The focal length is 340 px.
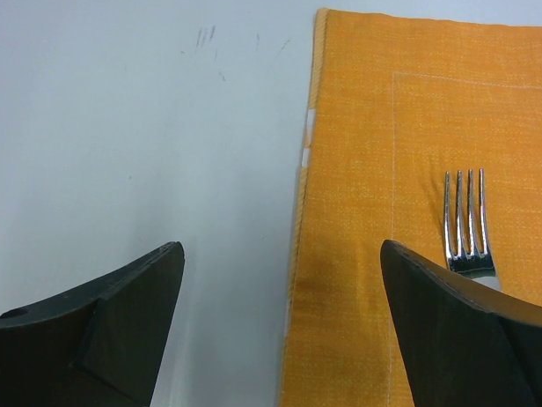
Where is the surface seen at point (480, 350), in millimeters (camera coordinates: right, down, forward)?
(46, 32, 73)

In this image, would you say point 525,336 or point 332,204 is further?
point 332,204

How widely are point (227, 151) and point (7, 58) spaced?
0.171 m

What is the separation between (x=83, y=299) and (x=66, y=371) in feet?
0.061

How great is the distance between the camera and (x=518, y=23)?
235mm

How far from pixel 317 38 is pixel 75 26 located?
0.563 ft

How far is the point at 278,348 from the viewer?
161 millimetres

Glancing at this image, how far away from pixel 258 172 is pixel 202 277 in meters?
0.066

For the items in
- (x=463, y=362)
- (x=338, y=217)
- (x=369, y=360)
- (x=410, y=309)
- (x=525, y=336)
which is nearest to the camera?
(x=525, y=336)

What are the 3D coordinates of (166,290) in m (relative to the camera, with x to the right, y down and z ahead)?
(-0.039, 0.033, 0.129)

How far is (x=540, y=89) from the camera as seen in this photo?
0.212 metres

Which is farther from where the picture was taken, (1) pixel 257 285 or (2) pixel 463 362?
(1) pixel 257 285

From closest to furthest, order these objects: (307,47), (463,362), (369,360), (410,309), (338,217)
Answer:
1. (463,362)
2. (410,309)
3. (369,360)
4. (338,217)
5. (307,47)

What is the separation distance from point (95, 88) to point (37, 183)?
0.071m

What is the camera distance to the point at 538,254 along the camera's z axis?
0.172 metres

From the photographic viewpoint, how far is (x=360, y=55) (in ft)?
0.741

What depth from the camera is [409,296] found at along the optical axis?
0.375 feet

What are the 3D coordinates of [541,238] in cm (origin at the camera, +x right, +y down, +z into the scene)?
(14.2, 1.8, 17.5)

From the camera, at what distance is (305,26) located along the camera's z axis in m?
0.239

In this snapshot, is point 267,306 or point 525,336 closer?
point 525,336

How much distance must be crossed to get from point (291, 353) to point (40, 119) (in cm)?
20.4

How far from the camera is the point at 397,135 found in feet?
0.662

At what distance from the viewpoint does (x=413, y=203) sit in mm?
185
